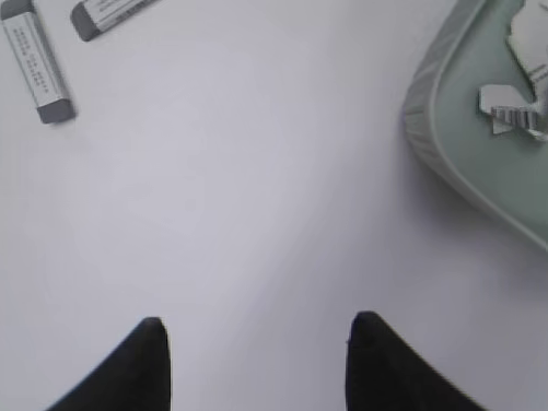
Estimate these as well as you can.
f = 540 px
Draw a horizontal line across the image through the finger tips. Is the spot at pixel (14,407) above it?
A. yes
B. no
B
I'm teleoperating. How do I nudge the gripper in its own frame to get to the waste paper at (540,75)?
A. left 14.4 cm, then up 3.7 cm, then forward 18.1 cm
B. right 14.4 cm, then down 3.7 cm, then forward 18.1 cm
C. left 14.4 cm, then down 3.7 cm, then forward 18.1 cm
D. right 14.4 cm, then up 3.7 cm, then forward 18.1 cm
D
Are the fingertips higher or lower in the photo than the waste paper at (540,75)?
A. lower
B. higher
A
